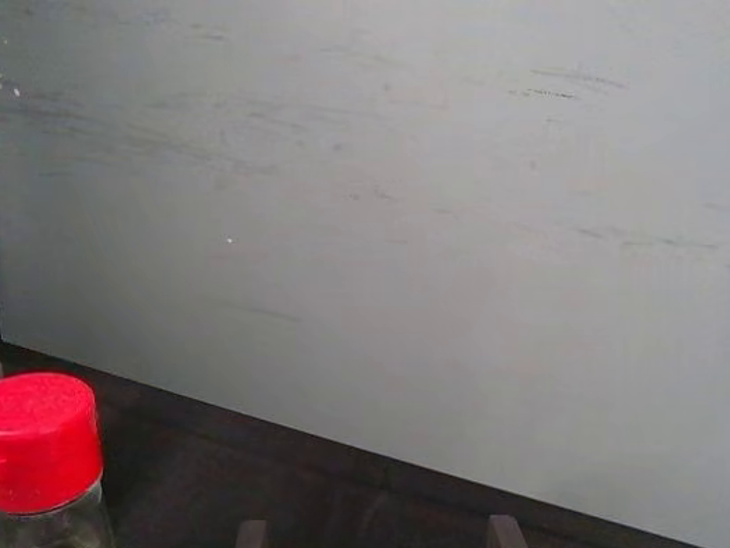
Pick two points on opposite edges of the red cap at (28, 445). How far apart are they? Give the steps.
Real span ~ 3.4 cm
Edges: (20, 374), (37, 512)
Apparent span = sqrt((37 - 20)**2 + (512 - 374)**2) = 139 px
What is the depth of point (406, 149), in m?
0.612
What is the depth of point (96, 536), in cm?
14.6
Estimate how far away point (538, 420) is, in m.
0.693
